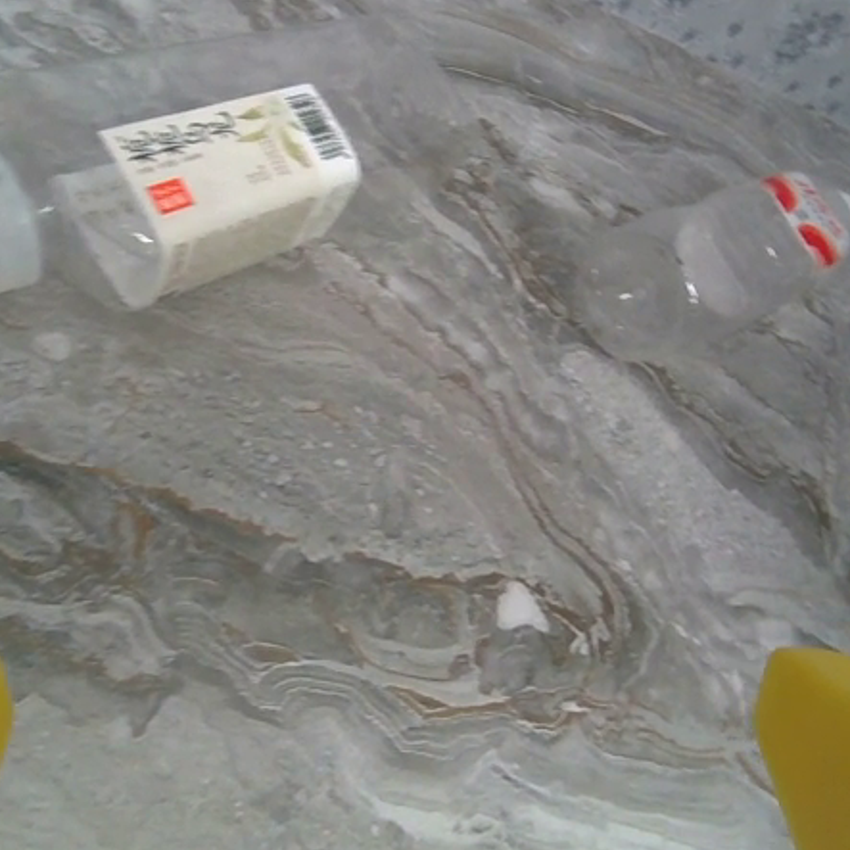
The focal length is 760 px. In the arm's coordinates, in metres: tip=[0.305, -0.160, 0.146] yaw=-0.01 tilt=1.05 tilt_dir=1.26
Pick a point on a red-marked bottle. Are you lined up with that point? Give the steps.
Red-marked bottle: at (707, 263)
Spot straight below the gripper: (152, 772)
Offset right in the picture ≈ 0.179 m
Offset up in the picture ≈ 0.188 m
Picture right, in the arm's axes = (cos(yaw), sin(yaw)) = (cos(-0.01), sin(-0.01)) = (1.000, -0.010)
Picture up, in the arm's axes = (-sin(yaw), cos(yaw)) = (0.010, 1.000)
Move = offset right × picture right + offset up × picture up = 0.179 × (1.000, -0.010) + 0.188 × (0.010, 1.000) = (0.181, 0.186) m
Target = tip + move = (0.305, -0.160) + (0.181, 0.186) = (0.486, 0.026) m
Distance to move = √(0.181² + 0.186²) = 0.260 m
Lined up (within 0.02 m)? 0.260 ≥ 0.02, so no
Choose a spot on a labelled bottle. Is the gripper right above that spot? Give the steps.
Labelled bottle: at (171, 196)
Spot straight below the gripper: (152, 772)
Offset right in the picture ≈ -0.027 m (measured in the arm's xy plane; from this camera angle, the point appears right of the landing spot)
Offset up in the picture ≈ 0.146 m
Picture right, in the arm's axes = (cos(yaw), sin(yaw)) = (cos(-0.01), sin(-0.01)) = (1.000, -0.010)
Picture up, in the arm's axes = (-sin(yaw), cos(yaw)) = (0.010, 1.000)
Move = offset right × picture right + offset up × picture up = -0.027 × (1.000, -0.010) + 0.146 × (0.010, 1.000) = (-0.026, 0.146) m
Target = tip + move = (0.305, -0.160) + (-0.026, 0.146) = (0.279, -0.014) m
Distance to move = √((-0.026)² + 0.146²) = 0.148 m
Lined up (within 0.02 m)? 0.148 ≥ 0.02, so no
